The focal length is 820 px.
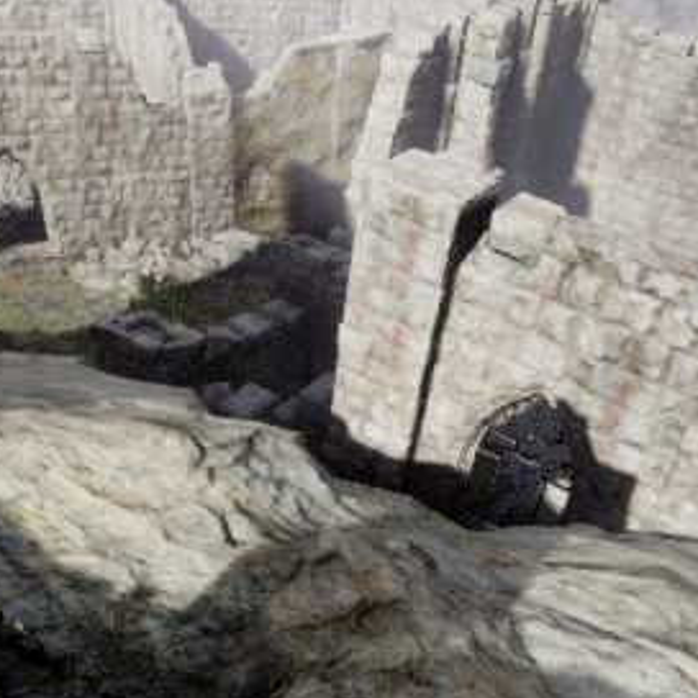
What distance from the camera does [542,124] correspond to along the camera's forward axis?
2747cm

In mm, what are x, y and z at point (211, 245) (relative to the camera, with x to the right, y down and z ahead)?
(-4382, -3108, 28142)

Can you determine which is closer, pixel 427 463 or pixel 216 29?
pixel 427 463

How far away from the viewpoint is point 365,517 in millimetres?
6866

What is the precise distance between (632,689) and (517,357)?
6.10 m

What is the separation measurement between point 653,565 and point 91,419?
15.2 ft

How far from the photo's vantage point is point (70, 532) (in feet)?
18.3

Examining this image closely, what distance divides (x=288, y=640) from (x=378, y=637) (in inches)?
21.4

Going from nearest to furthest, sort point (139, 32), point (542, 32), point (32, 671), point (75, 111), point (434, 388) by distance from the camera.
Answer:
point (32, 671)
point (434, 388)
point (542, 32)
point (75, 111)
point (139, 32)

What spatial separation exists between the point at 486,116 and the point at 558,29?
23.3 ft

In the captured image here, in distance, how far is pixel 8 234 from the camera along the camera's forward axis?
28.9 meters

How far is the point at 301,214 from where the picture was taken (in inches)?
1158

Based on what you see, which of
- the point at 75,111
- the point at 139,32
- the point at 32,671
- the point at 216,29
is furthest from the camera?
the point at 216,29

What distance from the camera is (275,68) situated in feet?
88.3

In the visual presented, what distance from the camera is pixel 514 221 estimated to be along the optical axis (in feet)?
32.2

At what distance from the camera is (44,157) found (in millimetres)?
25125

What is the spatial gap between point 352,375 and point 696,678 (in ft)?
24.0

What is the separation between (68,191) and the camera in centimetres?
2581

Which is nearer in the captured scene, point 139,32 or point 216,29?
point 139,32

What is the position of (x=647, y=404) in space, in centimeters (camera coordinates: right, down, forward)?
(360, 70, 974)

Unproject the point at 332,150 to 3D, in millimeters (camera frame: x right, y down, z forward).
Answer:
(-452, -6182, 28653)

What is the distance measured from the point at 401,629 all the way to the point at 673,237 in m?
26.3

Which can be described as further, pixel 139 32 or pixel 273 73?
pixel 139 32
